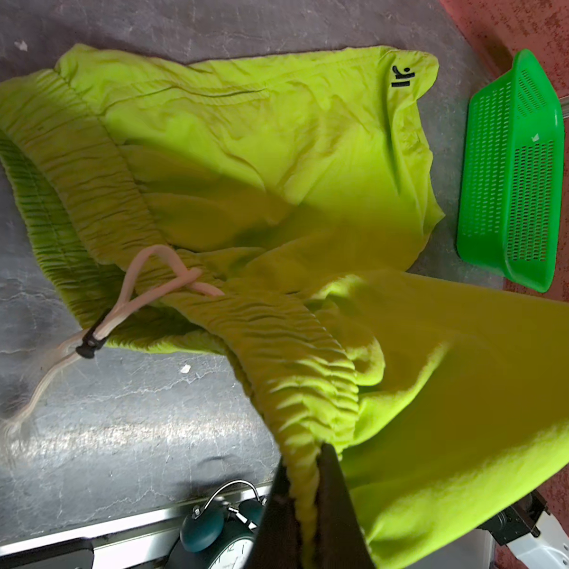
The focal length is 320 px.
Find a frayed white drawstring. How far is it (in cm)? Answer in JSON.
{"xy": [131, 277], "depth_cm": 17.2}
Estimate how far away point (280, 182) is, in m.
0.333
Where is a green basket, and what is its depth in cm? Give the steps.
Position in the image: (513, 145)
Opposite edges: (504, 275), (523, 50)
Apparent size = √((523 − 504)² + (275 − 50)²) = 226 px
Physical size ≈ 35.4 cm
Depth = focal length × physical size ÷ apparent size = 320 × 35.4 ÷ 226 = 50.1 cm
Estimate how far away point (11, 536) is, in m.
0.216
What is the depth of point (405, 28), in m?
0.493
